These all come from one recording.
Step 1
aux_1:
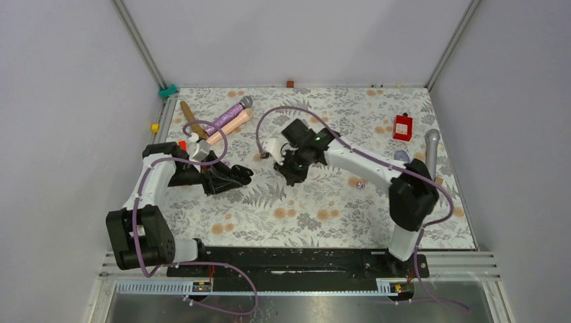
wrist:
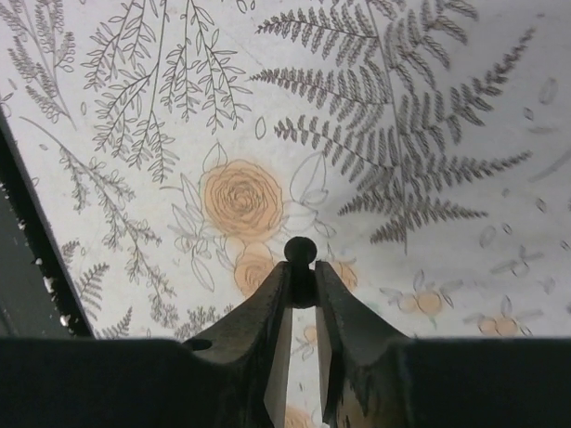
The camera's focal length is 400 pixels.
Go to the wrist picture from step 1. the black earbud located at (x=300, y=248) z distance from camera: 15.3 cm.
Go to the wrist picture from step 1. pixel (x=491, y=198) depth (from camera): 15.8 cm.
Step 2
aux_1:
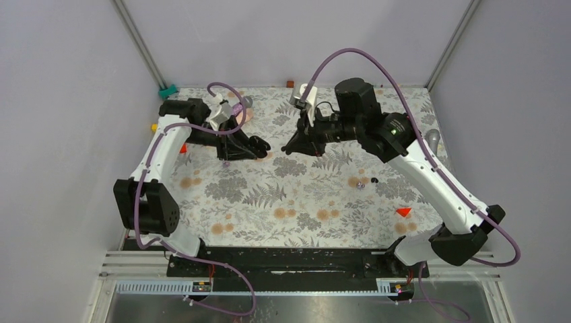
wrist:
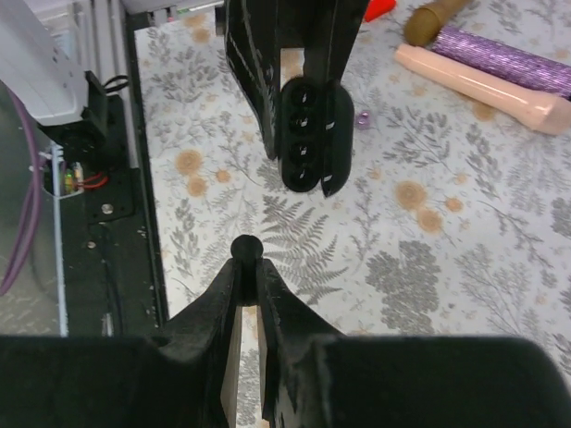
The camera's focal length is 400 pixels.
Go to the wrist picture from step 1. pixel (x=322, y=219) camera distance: 18.0 cm.
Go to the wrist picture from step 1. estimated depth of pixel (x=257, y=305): 9.9 cm.
